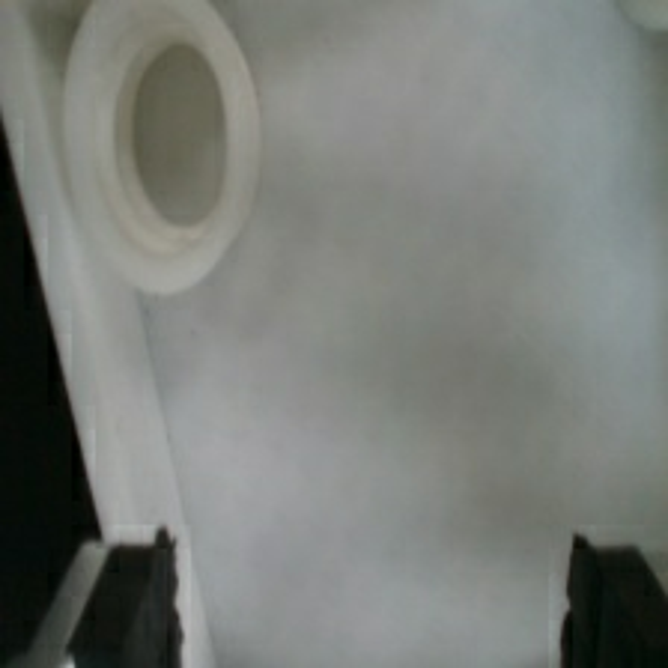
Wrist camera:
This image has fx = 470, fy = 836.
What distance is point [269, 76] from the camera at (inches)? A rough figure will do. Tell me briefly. Roughly 4 in from the viewpoint.
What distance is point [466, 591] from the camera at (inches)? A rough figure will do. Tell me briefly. Roughly 5 in from the viewpoint.
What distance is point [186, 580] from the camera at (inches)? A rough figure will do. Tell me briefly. Roughly 5 in from the viewpoint.
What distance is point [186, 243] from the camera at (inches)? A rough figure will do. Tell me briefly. Roughly 4 in from the viewpoint.
